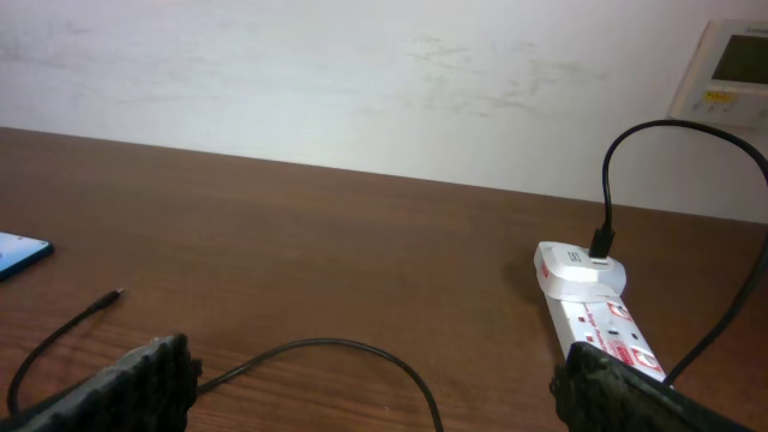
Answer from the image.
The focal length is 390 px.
To grasp the phone at (22,251), the jaws have to slide left.
Only counting the approach direction, the phone at (22,251) is forward of the fingertip plane by 25 cm.
